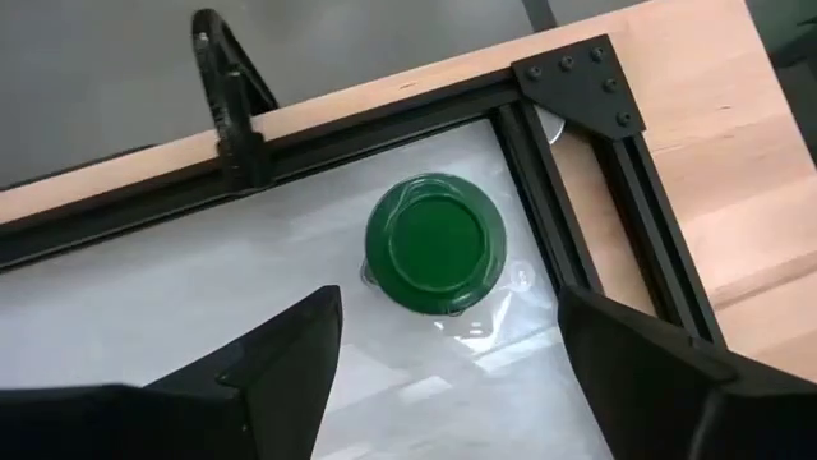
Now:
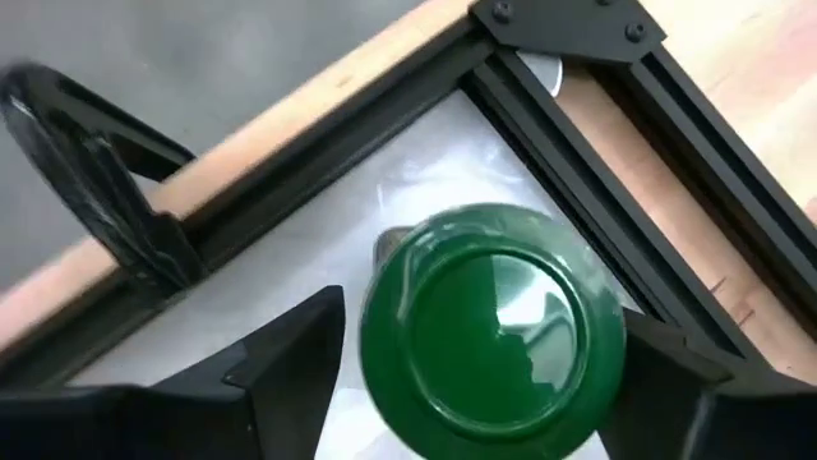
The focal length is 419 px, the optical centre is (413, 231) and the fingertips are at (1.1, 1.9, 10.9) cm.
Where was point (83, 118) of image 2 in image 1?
[229, 55]
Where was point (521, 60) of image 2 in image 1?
[535, 112]
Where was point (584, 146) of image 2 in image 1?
[561, 188]
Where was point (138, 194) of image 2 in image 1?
[246, 115]
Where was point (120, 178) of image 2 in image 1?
[237, 101]
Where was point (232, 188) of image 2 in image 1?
[305, 133]
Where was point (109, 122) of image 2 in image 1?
[240, 62]
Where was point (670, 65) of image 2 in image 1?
[642, 150]
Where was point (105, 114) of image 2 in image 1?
[238, 57]
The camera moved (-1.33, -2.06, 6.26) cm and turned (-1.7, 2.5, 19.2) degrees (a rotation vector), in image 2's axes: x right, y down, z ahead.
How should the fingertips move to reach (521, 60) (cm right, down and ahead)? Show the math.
In image 1: (535, 112)
Lens distortion: small
Corrected for the turn = (535, 112) rotated by (1.7, -2.5, -19.2) degrees = (469, 69)
Disparity in x = 469 - 521 = -52 px
Pixels from centre = 469 - 413 = 56 px
Depth = (focal length * move right - pixels from centre * move ahead) / disparity = (419 * (-1.33) - 56 * 6.26) / (-52) = (-557.27 - 350.56) / (-52) = -907.83 / (-52) = 17.5 cm
Right of the camera = (x - centre x) * depth / focal length = (521 - 413) * 17.5 / 419 = 4.5 cm
Down from the camera = (y - centre y) * depth / focal length = (60 - 231) * 17.5 / 419 = -7.1 cm
From the fingertips = (right, down, depth) - fingertips = (4.5, -7.1, 17.5) - (1.1, 1.9, 10.9) = (3.4, -9.0, 6.6) cm
Between the fingers? no
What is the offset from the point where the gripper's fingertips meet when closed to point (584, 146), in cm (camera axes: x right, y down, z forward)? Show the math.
In image 1: (561, 188)
Lens distortion: small
Corrected for the turn = (561, 188) rotated by (1.7, -2.5, -19.2) degrees = (518, 133)
Disparity in x = 518 - 584 = -66 px
Pixels from centre = 518 - 413 = 105 px
Depth = (focal length * move right - pixels from centre * move ahead) / disparity = (419 * (-1.33) - 105 * 6.26) / (-66) = (-557.27 - 657.3) / (-66) = -1214.57 / (-66) = 18.4 cm
Right of the camera = (x - centre x) * depth / focal length = (584 - 413) * 18.4 / 419 = 7.5 cm
Down from the camera = (y - centre y) * depth / focal length = (146 - 231) * 18.4 / 419 = -3.7 cm
From the fingertips = (right, down, depth) - fingertips = (7.5, -3.7, 18.4) - (1.1, 1.9, 10.9) = (6.4, -5.6, 7.5) cm
Between the fingers? no
